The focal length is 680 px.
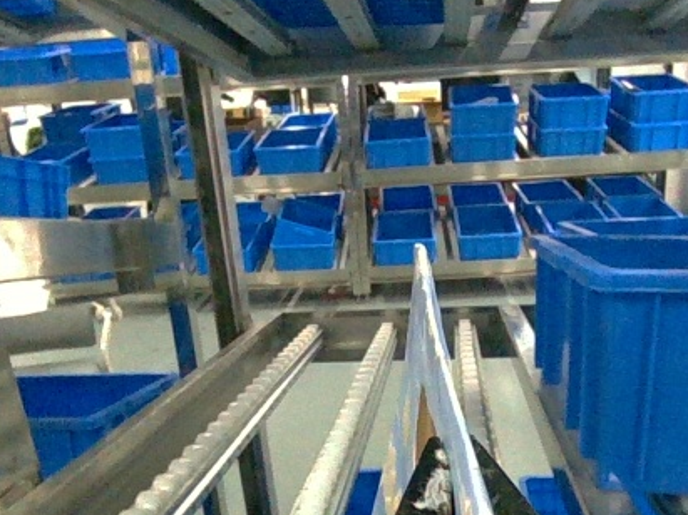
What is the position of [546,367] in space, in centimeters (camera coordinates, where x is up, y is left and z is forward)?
(-12.5, -23.1, 74.8)

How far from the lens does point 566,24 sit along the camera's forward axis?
104.6 centimetres

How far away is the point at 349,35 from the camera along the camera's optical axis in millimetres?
1093

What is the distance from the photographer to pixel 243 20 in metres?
0.98

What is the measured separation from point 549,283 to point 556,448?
17.6cm

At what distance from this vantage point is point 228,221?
1155mm

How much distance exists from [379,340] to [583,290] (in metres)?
0.63

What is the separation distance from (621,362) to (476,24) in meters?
0.79

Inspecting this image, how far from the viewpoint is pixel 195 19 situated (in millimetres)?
961

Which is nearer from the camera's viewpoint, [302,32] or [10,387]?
[10,387]

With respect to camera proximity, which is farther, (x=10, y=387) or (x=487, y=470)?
(x=10, y=387)

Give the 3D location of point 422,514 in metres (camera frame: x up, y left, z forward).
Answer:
(-0.029, -0.009, 0.075)

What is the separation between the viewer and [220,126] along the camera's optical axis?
1130 mm

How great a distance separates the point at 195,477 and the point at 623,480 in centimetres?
36.9

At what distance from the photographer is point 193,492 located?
22.94 inches

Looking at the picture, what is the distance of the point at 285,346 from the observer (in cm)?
116.9

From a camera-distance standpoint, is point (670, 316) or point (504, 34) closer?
point (670, 316)
